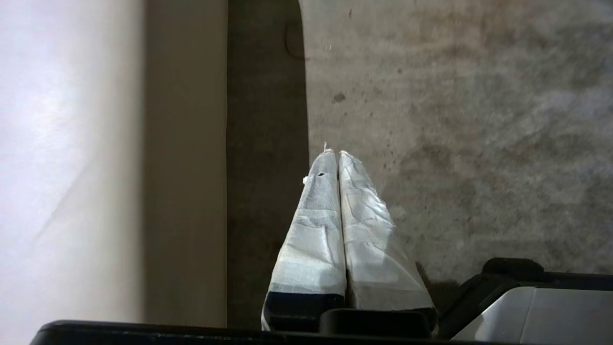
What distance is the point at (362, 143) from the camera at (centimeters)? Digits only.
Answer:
63.8
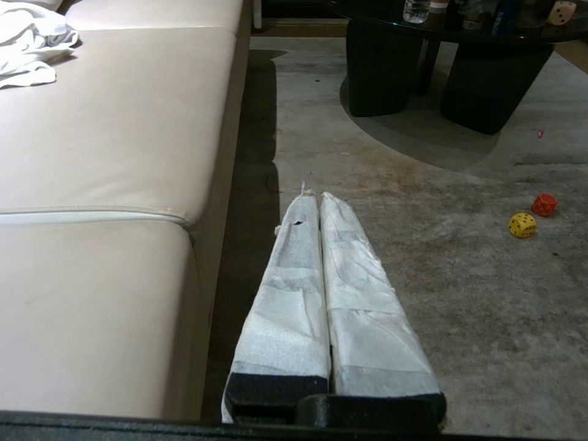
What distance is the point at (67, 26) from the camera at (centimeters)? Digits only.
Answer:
89.7
